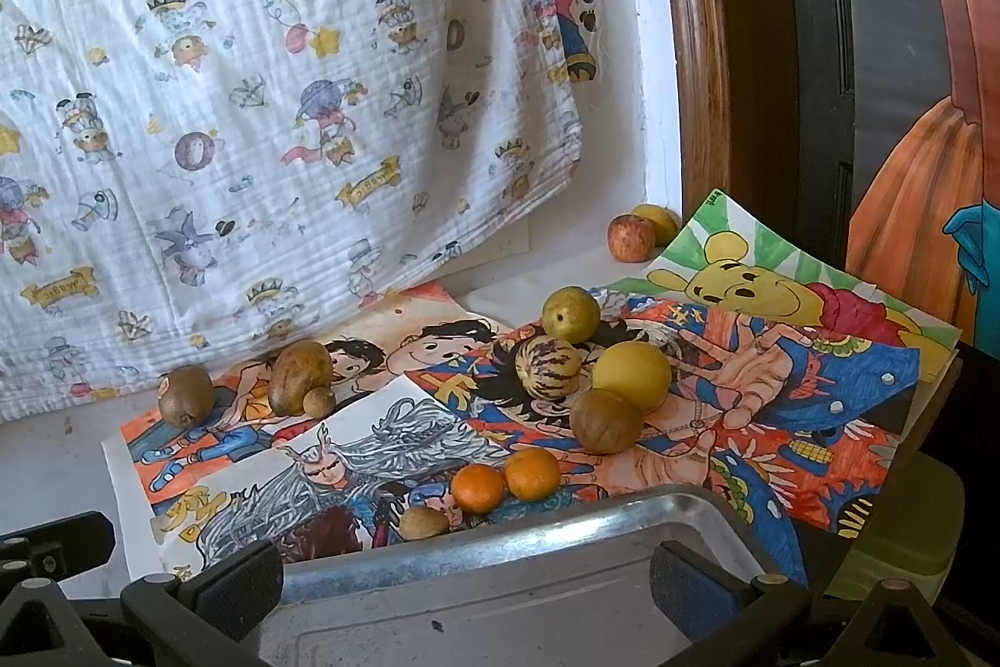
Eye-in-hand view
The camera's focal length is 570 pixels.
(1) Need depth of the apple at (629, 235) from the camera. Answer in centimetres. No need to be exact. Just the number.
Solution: 67
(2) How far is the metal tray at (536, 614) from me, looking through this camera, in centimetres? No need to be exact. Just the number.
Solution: 29
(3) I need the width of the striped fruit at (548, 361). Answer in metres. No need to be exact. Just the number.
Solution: 0.06
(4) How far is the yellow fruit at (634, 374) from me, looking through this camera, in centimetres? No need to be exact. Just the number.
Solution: 41
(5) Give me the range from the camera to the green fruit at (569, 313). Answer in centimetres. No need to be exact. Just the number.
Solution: 50
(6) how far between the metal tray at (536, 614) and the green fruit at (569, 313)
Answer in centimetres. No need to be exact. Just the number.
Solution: 29
